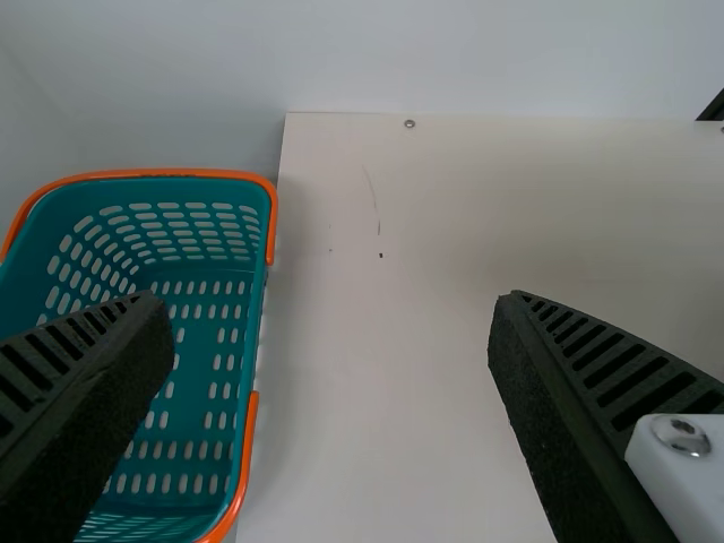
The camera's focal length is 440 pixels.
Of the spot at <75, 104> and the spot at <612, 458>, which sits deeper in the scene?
The spot at <75, 104>
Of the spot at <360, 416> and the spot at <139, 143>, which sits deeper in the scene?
The spot at <139, 143>
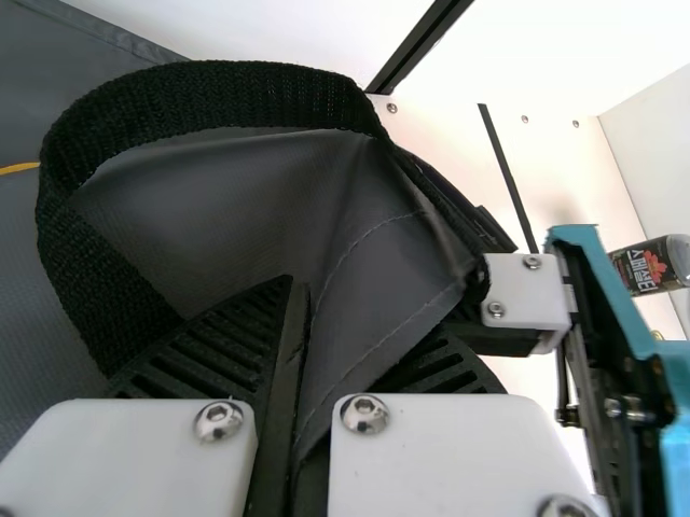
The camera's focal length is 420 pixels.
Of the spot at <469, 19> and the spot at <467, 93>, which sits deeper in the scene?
The spot at <467, 93>
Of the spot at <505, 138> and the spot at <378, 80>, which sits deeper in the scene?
The spot at <505, 138>
